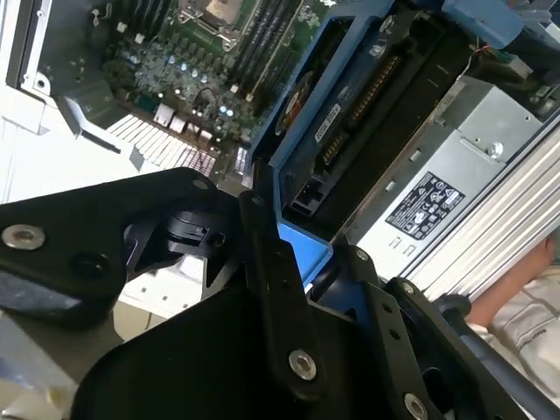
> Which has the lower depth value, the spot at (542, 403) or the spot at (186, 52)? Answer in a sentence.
Looking at the spot at (542, 403) and the spot at (186, 52), the camera sits closer to the spot at (186, 52).
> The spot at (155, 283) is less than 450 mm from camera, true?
nope
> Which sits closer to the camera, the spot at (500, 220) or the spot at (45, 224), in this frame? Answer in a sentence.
Comparing the spot at (500, 220) and the spot at (45, 224), the smaller distance from the camera belongs to the spot at (45, 224).
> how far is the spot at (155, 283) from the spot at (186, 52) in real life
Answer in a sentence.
The segment joining the spot at (186, 52) and the spot at (155, 283) has a length of 388 mm.
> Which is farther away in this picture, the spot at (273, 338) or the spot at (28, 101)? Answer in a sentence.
Of the spot at (273, 338) and the spot at (28, 101), the more distant from the viewpoint is the spot at (28, 101).
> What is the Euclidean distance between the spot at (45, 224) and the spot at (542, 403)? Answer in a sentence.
The spot at (45, 224) and the spot at (542, 403) sit about 720 mm from each other.
